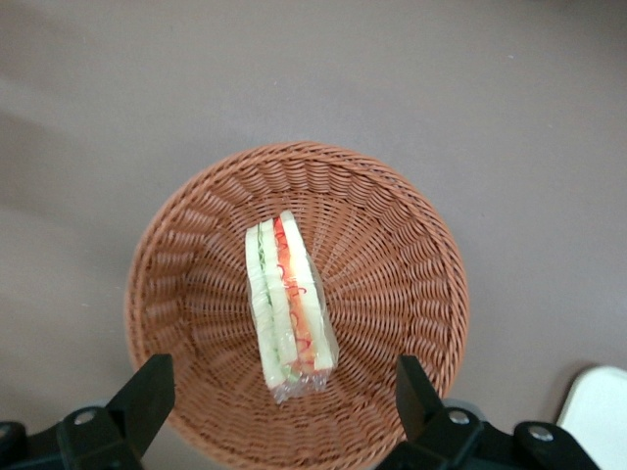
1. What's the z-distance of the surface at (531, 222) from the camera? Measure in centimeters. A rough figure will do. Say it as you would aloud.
Thirty-eight centimetres.
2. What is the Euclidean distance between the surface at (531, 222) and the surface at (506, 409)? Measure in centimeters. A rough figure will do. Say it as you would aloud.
Nineteen centimetres.
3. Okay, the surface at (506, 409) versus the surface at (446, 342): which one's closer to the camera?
The surface at (446, 342).
